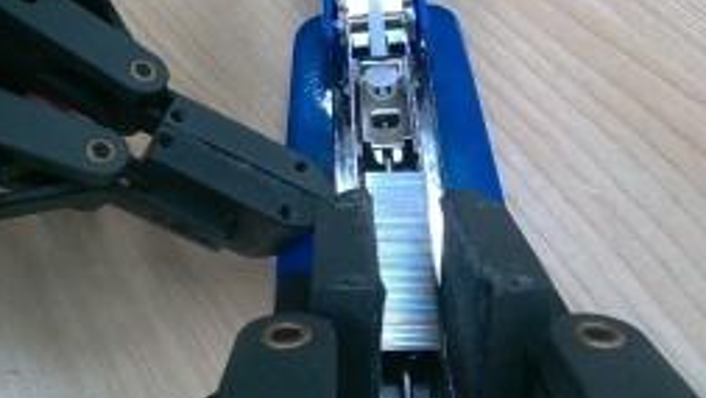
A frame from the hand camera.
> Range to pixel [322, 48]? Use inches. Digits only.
6.8
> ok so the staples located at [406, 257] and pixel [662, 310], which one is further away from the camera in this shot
pixel [662, 310]
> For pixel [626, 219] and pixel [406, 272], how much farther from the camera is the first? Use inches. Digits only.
2.2
